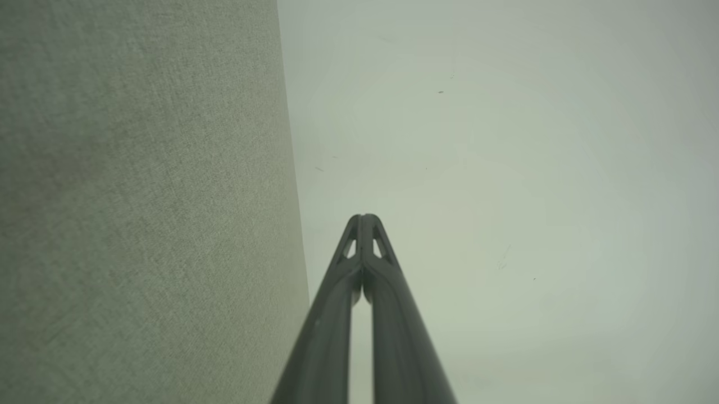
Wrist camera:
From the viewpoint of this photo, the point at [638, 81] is 15.3 in away.
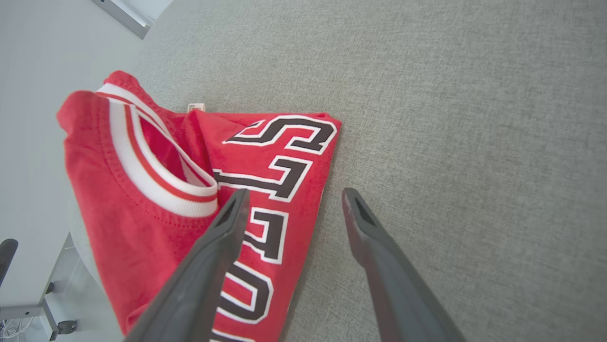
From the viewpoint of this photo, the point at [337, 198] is 5.5 in away.
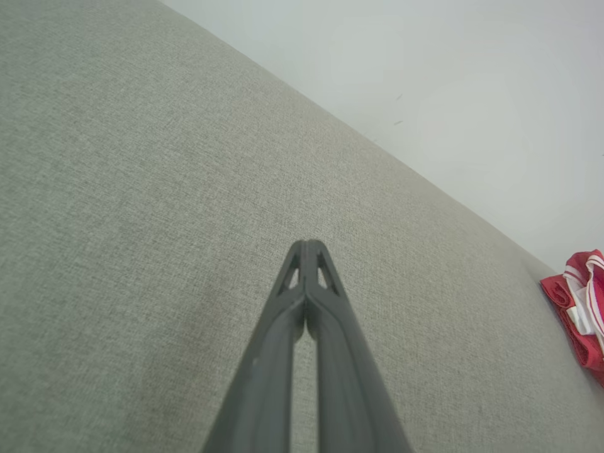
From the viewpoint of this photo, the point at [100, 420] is 4.4 in away.
